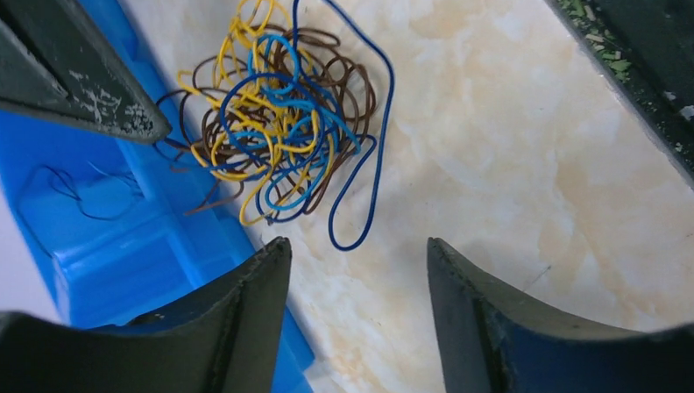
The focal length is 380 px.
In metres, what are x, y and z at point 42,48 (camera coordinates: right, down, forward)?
(-0.104, -0.050, 0.132)

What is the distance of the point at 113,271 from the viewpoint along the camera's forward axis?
0.837 ft

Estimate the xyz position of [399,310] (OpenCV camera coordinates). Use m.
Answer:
(0.028, 0.061, 0.203)

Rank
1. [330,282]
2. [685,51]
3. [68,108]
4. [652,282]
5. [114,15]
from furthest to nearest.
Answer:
[114,15]
[330,282]
[68,108]
[652,282]
[685,51]

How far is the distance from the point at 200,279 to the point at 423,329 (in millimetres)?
150

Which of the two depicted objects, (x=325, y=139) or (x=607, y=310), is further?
(x=325, y=139)

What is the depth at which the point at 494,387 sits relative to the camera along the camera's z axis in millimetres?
73

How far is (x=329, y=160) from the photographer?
18.2cm

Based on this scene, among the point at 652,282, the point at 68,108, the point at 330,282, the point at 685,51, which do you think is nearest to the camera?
the point at 685,51

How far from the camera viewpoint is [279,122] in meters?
0.179

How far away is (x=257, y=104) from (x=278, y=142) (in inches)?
0.80

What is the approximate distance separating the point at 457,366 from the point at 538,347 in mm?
53

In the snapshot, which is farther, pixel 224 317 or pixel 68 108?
pixel 68 108

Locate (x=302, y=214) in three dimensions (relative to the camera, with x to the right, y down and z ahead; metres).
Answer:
(-0.027, 0.011, 0.235)

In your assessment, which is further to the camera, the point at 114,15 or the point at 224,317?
the point at 114,15

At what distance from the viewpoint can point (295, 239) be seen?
251mm

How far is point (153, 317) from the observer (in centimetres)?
7.7

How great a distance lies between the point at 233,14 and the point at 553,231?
8.10 inches

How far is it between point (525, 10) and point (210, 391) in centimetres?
13.7

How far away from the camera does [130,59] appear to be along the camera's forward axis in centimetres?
29.6

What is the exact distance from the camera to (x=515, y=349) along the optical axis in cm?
6.3

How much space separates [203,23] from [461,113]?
0.188 metres

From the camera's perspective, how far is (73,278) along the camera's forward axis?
238mm
